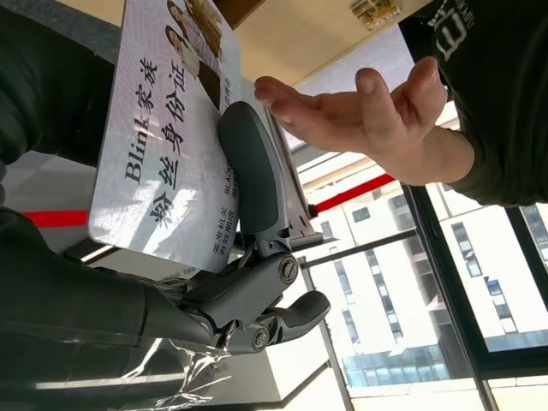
depth of point (336, 290)
(A) 24.1 ft
(B) 13.1 ft

(B)

depth of point (425, 390)
(A) 11.3 ft
(B) 20.6 ft

(A)

depth of point (394, 391)
(A) 11.8 ft
(B) 5.5 ft

(A)

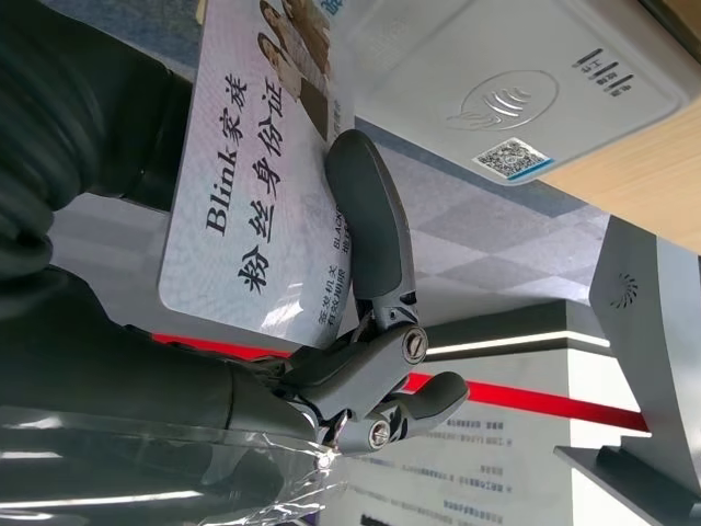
depth of point (632, 155)
(A) 0.3 ft
(B) 0.7 ft
(C) 0.5 ft
(D) 1.0 ft

(B)

depth of point (460, 434)
(A) 11.6 ft
(B) 5.9 ft
(C) 22.9 ft
(D) 45.1 ft

(A)

depth of point (589, 43)
(A) 0.4 ft
(B) 0.2 ft

(A)

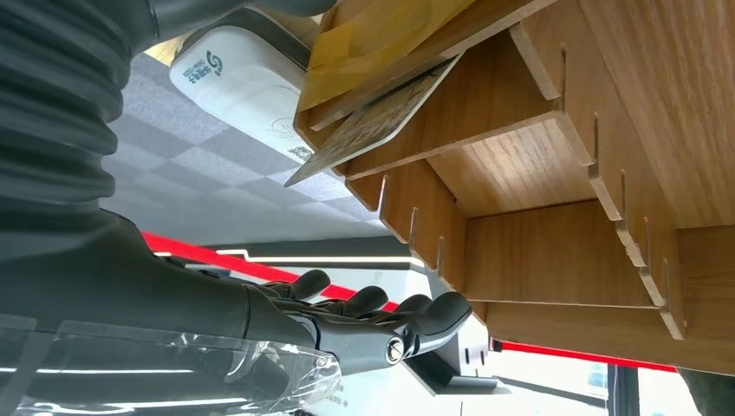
depth of the tray at (555, 217)
(A) 1.1 ft
(B) 0.6 ft
(C) 2.1 ft
(D) 0.3 ft

(B)

depth of point (512, 121)
(A) 0.5 ft
(B) 0.4 ft

(B)

depth of point (487, 64)
(A) 0.4 ft
(B) 0.6 ft

(A)

